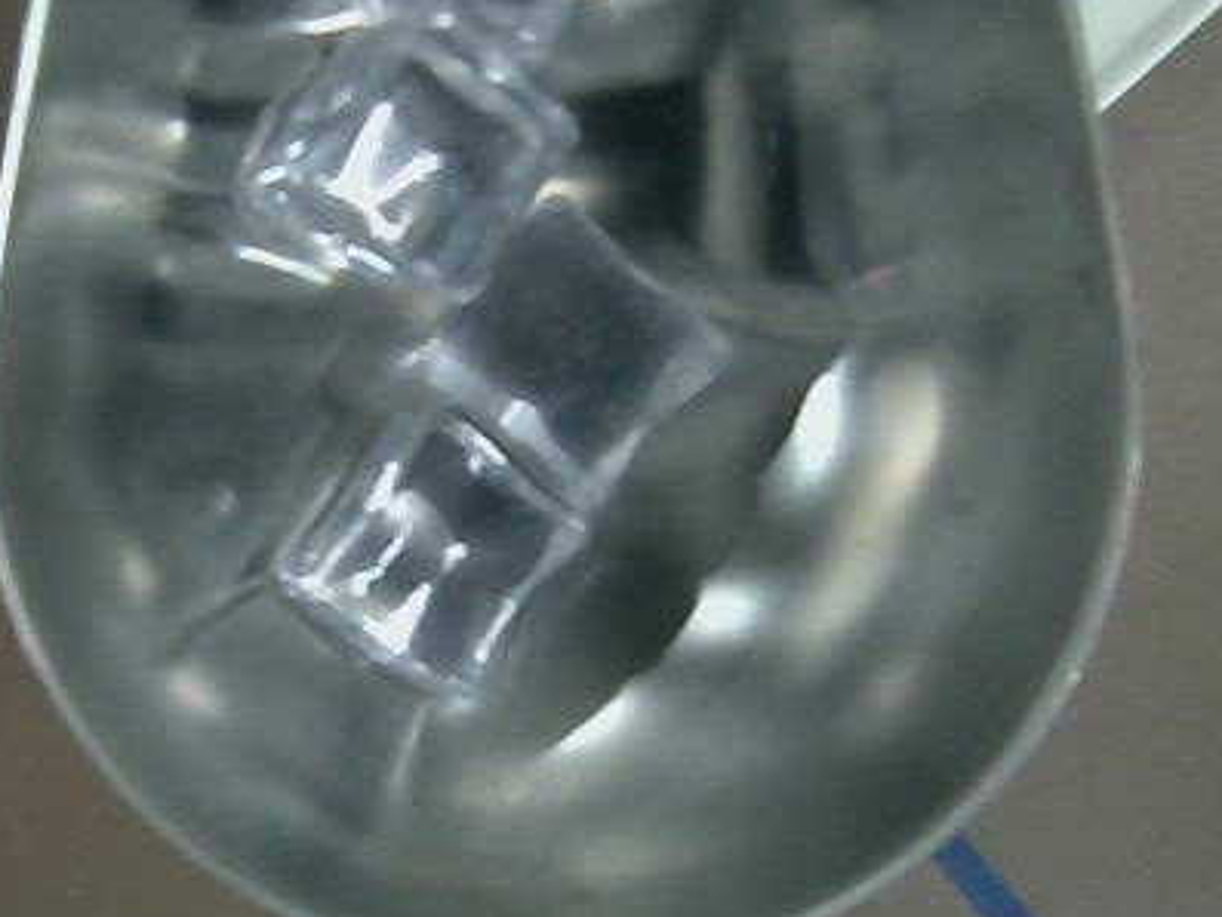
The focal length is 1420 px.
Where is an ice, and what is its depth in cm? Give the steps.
Location: (435, 540)
Opposite edges: (358, 647), (502, 454)
Apparent size = √((502 − 358)² + (647 − 454)²) = 241 px
Actual size ≈ 2.3 cm
Distance from the camera = focal length × actual size ÷ apparent size = 1420 × 2.3 ÷ 241 = 13.6 cm
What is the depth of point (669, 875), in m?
0.119
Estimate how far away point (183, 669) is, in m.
0.127
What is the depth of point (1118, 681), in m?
0.358
